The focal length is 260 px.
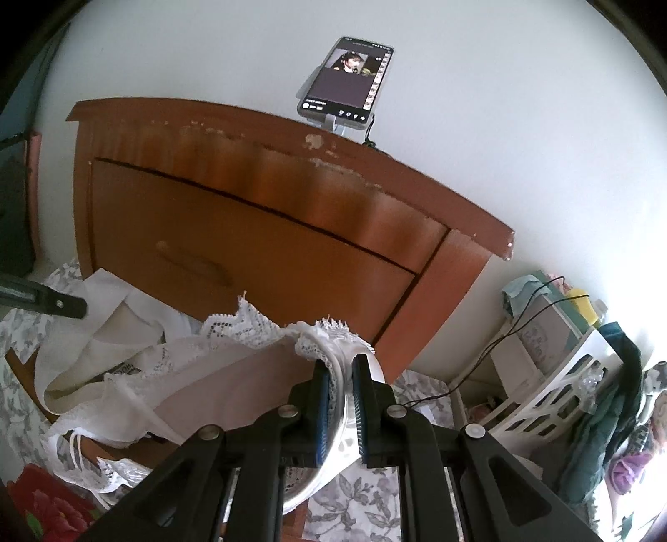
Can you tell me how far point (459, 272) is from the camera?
0.627 ft

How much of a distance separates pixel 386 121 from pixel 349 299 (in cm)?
42.9

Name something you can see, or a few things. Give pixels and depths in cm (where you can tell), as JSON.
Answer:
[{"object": "brown nightstand", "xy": [250, 234], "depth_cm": 19.8}, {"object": "white basket", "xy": [555, 388]}, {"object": "white cloth", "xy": [109, 309]}, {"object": "phone", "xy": [346, 79], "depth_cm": 21.2}, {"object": "beige bra", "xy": [234, 375]}]

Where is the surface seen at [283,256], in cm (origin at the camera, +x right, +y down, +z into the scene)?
(-4.5, -3.1, 20.6)

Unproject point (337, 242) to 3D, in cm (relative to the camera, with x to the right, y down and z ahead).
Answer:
(0.0, -3.9, 19.4)

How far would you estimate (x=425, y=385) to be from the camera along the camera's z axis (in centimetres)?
70.4

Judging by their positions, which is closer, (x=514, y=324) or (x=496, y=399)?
(x=514, y=324)

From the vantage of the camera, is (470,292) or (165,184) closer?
(165,184)

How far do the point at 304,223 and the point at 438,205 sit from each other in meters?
0.099

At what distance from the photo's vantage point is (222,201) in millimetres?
185

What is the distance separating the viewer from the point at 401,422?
0.070 meters

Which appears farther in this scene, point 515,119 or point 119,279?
point 515,119

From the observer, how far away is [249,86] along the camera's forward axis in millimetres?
408

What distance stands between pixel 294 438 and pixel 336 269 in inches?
5.99

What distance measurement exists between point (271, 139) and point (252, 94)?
0.472 meters

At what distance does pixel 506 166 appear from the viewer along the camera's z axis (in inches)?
17.23

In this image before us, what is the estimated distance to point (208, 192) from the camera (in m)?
0.181

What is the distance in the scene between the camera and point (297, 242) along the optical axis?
0.649 feet
